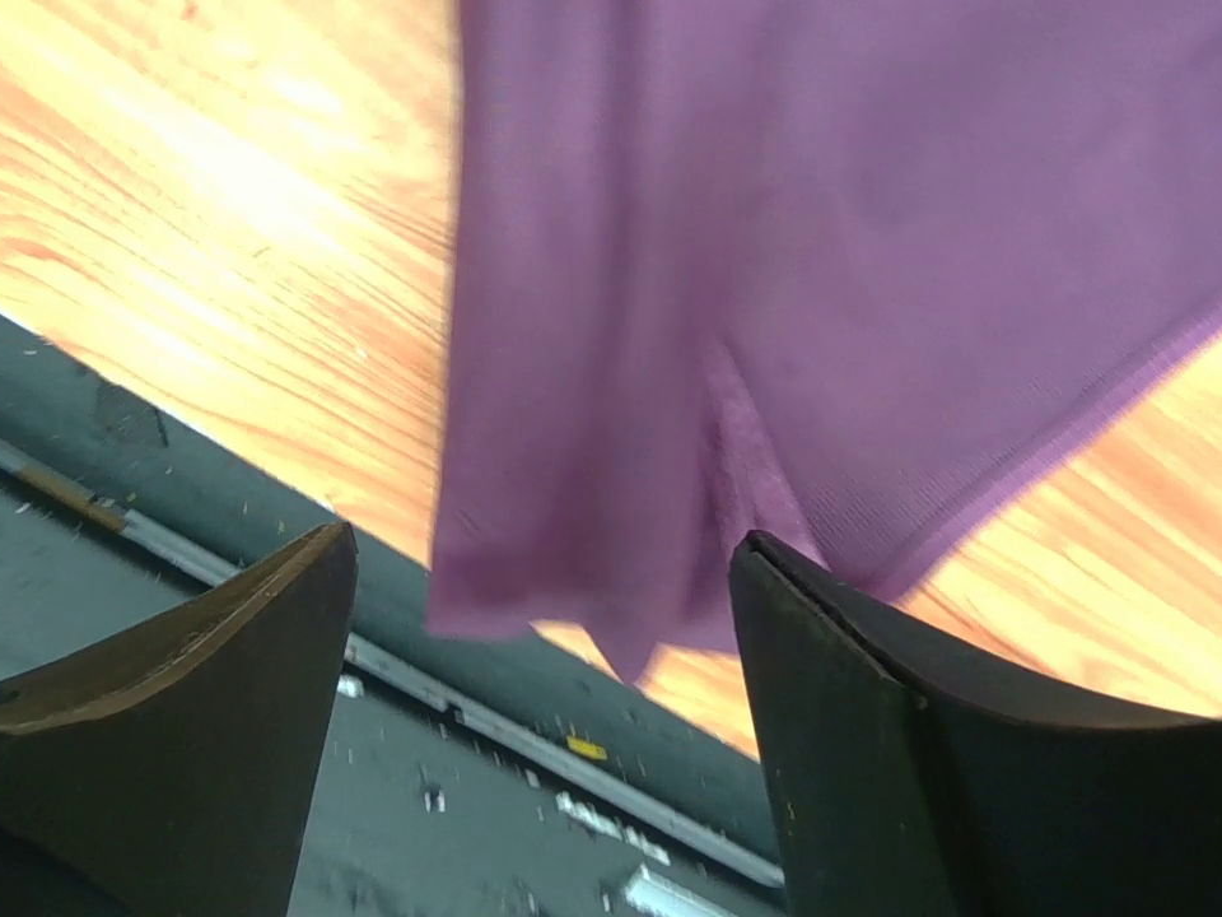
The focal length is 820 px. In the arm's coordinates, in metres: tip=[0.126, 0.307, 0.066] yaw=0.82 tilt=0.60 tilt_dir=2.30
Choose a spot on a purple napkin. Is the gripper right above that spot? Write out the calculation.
Purple napkin: at (861, 231)
Where the gripper would land: (527, 461)
Error right in the image ≈ 0.078 m
Error up in the image ≈ 0.055 m
Image right, in the arm's axes = (cos(yaw), sin(yaw)) = (cos(0.82), sin(0.82)) = (0.682, 0.731)
Image up, in the arm's axes = (-sin(yaw), cos(yaw)) = (-0.731, 0.682)
Move = error right · image right + error up · image up = 0.078 · (0.682, 0.731) + 0.055 · (-0.731, 0.682) = (0.013, 0.095) m
Goal = tip + move = (0.126, 0.307) + (0.013, 0.095) = (0.139, 0.402) m
Length of the move = √(0.013² + 0.095²) = 0.096 m
Lined up (within 0.02 m)? 0.096 ≥ 0.02, so no
